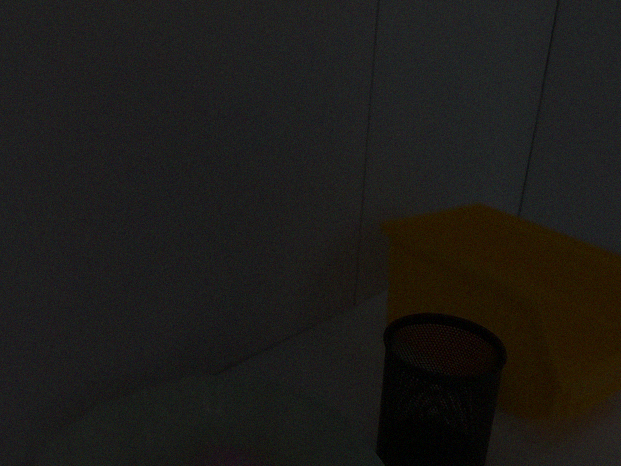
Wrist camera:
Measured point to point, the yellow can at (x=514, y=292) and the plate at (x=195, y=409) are 0.255 m apart.
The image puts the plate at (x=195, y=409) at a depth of 0.428 m.
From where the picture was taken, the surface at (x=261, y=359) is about 0.562 m away.
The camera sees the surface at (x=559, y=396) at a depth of 0.444 m.
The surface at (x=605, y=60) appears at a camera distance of 0.791 m.
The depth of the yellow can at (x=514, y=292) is 0.457 m.
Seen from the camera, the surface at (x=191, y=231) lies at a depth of 0.461 m.
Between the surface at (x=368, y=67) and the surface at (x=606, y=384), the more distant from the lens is the surface at (x=368, y=67).
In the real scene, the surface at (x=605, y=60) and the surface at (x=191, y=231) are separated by 0.632 m, point to point.
